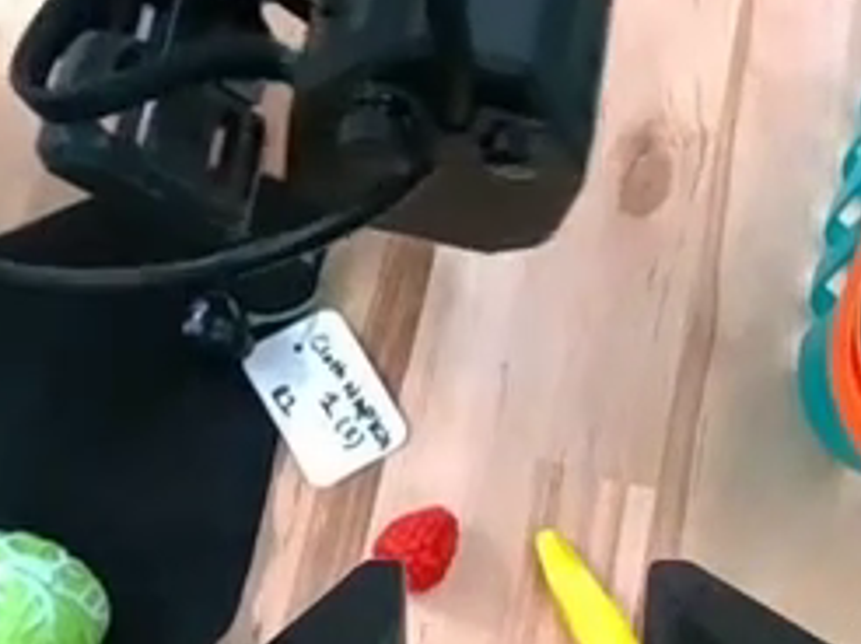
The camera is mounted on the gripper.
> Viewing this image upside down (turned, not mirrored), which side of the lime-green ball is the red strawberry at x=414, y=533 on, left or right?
left
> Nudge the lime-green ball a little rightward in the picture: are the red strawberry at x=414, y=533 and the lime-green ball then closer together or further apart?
closer together
